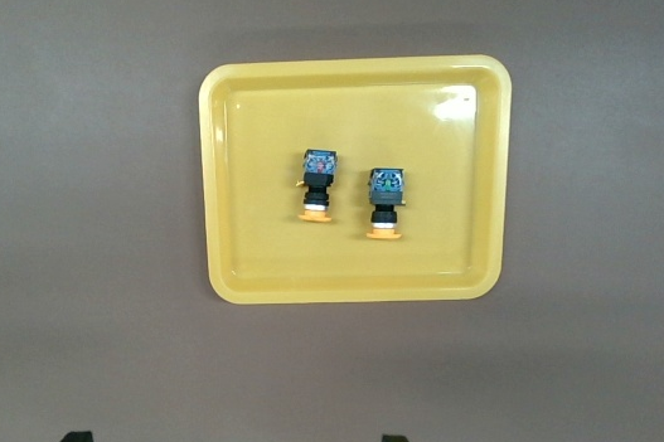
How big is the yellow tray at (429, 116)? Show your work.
Real size ≈ 33.1 cm
Opposite edges: (204, 185), (505, 175)
Size in the image = √((505 - 204)² + (185 - 175)²) = 301 px
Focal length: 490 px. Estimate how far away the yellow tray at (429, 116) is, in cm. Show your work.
Depth = focal length · real size / size in the image = 490 · 33.1 / 301 = 53.9 cm
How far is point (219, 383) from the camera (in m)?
0.618
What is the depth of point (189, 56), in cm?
54.2
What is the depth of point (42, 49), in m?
0.546
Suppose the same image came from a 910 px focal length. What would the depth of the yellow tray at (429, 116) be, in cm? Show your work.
Depth = focal length · real size / size in the image = 910 · 33.1 / 301 = 100.1 cm
